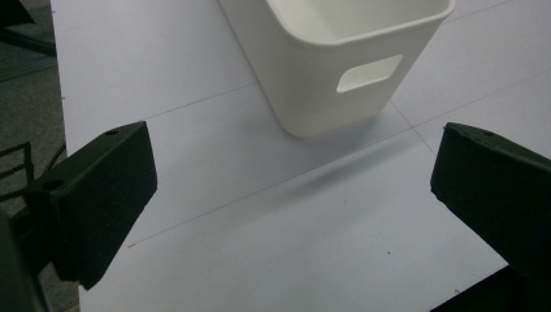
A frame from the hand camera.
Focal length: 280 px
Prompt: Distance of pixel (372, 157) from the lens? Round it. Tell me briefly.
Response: Pixel (372, 157) lies at roughly 21 cm from the camera.

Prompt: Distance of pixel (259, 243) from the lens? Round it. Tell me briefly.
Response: Pixel (259, 243) lies at roughly 18 cm from the camera.

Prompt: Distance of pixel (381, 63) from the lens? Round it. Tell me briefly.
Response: Pixel (381, 63) lies at roughly 22 cm from the camera.

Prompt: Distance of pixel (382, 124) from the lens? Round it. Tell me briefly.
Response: Pixel (382, 124) lies at roughly 22 cm from the camera.

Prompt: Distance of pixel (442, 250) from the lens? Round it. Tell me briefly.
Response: Pixel (442, 250) lies at roughly 18 cm from the camera.

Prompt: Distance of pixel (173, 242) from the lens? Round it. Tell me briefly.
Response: Pixel (173, 242) lies at roughly 18 cm from the camera.

